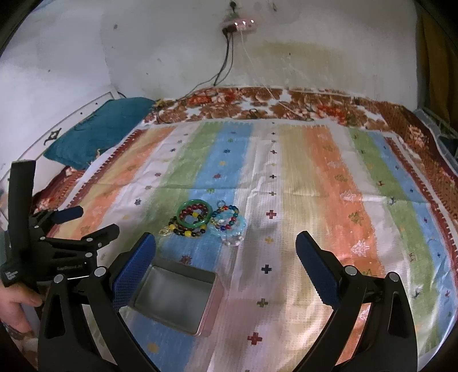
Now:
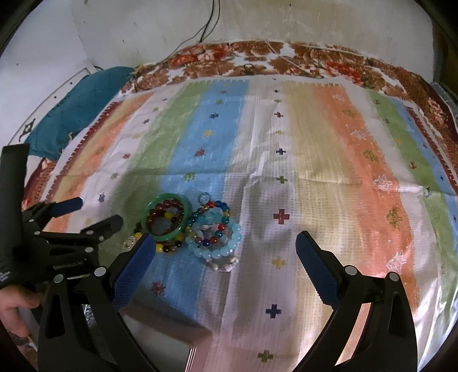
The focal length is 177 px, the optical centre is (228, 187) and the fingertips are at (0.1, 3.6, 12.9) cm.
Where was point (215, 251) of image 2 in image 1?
[228, 233]
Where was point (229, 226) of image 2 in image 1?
[238, 219]
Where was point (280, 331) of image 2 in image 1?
[271, 282]
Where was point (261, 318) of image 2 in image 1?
[258, 274]
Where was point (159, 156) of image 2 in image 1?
[186, 177]
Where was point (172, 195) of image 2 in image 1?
[199, 200]
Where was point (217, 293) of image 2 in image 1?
[229, 259]
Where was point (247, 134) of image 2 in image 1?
[250, 165]
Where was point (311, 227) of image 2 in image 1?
[290, 221]
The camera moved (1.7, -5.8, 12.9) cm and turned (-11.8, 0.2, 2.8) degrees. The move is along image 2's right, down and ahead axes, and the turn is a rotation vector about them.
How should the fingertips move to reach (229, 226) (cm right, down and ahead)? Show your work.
Match in image 1: (238, 219)
Lens distortion: small
With the camera's turn undone = (238, 219) rotated by (11.8, -0.2, -2.8) degrees = (238, 182)
Shift in y = 182 - 226 = -44 px
Pixels from centre = 182 - 187 = -5 px
Depth = (focal length * move down - pixels from centre * move ahead) / shift = (177 * (-5.8) - (-5) * 12.9) / (-44) = (-1026.6 - (-64.5)) / (-44) = -962.1 / (-44) = 21.9 cm
Right of the camera ≈ 0.1 cm
Down from the camera ≈ 5.0 cm
Offset = (right, down, depth) - fingertips = (0.1, 5.0, 21.9) - (0.1, 3.6, 12.9) = (0.0, 1.4, 9.0) cm
Between the fingers? no
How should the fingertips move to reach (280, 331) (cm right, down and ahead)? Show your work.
Match in image 1: (271, 282)
Lens distortion: too large to triangulate
Estimated depth ≈ 13.3 cm
Right of the camera ≈ 5.5 cm
Down from the camera ≈ 15.2 cm
Offset = (right, down, depth) - fingertips = (5.5, 15.2, 13.3) - (0.1, 3.6, 12.9) = (5.4, 11.6, 0.4) cm
Between the fingers? no
